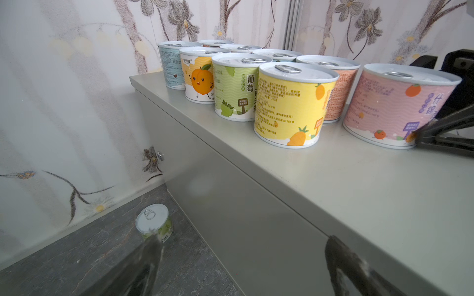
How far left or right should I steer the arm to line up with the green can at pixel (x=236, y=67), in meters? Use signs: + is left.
0.004
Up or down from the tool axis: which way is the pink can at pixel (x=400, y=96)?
up
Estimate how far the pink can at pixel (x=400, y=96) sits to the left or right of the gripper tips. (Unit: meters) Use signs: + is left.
-0.142
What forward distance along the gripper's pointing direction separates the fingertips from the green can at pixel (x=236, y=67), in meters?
0.129
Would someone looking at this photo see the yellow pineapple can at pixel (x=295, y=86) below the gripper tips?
no
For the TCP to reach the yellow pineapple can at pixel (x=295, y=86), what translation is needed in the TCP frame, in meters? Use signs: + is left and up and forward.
-0.045, 0.068, 0.078
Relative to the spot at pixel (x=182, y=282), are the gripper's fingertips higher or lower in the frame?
higher
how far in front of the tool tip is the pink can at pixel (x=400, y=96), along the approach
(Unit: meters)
0.086
